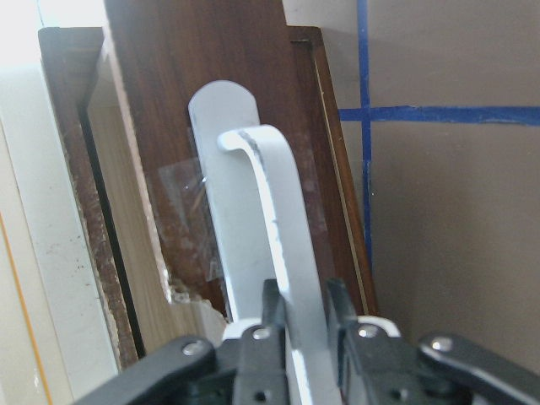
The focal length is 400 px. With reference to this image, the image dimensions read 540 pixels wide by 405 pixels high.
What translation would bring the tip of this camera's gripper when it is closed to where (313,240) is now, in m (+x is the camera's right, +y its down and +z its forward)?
(0.004, -0.021, 0.011)

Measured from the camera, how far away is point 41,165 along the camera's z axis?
0.759 ft

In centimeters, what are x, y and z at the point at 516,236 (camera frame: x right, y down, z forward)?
(13.5, 2.0, 22.2)

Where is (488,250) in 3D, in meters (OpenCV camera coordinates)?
(0.128, 0.030, 0.239)

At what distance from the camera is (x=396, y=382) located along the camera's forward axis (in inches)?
3.22

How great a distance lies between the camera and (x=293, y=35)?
310 millimetres

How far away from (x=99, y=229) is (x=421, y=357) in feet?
0.657

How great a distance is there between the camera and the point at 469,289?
0.258 metres

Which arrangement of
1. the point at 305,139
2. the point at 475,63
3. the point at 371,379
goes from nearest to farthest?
the point at 371,379
the point at 305,139
the point at 475,63

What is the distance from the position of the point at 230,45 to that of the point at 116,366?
20.3 cm

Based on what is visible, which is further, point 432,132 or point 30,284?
point 432,132

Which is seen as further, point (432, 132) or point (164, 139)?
point (432, 132)

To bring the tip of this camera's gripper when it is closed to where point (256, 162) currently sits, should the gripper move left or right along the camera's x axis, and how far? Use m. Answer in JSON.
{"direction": "left", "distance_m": 0.018}

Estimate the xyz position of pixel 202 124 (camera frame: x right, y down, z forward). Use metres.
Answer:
(-0.028, -0.029, 0.147)

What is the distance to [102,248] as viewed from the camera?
24.0 cm

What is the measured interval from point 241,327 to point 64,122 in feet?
0.600

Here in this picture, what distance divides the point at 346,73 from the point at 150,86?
20.0 centimetres

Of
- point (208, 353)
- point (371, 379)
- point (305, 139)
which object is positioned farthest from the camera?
point (305, 139)

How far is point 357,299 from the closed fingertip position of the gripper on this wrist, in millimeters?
181

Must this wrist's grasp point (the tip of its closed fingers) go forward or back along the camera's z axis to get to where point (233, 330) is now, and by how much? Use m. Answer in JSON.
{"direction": "back", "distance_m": 0.036}

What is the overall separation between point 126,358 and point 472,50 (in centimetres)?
27.0

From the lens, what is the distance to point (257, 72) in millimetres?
162

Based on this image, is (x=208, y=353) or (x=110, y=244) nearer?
(x=208, y=353)

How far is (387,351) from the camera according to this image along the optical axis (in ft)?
0.330

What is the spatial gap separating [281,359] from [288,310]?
0.120 feet

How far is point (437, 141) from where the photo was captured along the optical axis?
25.2 centimetres

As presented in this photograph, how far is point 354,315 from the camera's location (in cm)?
12.3
